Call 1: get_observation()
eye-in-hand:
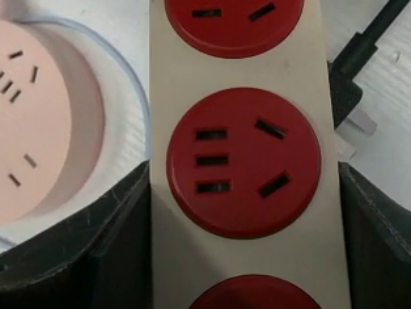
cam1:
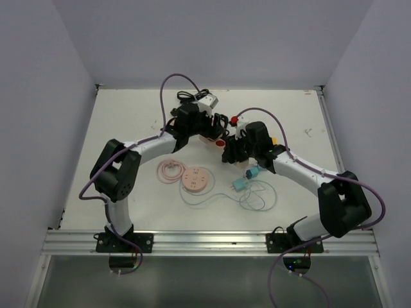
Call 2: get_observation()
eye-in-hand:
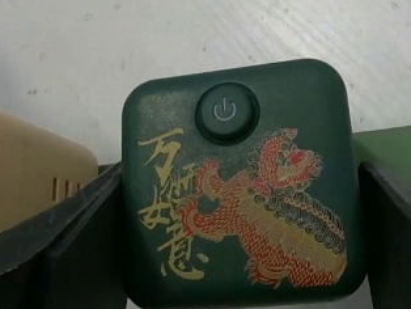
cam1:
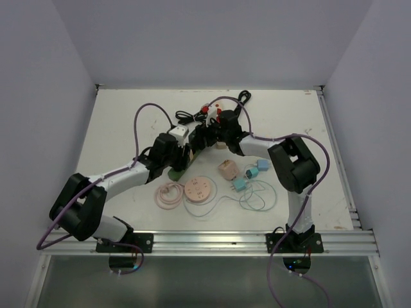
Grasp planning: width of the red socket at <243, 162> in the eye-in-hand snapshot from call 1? I'd estimate 3.5 centimeters.
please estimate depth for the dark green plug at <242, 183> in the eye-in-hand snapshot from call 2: It's about 11.5 centimeters away.
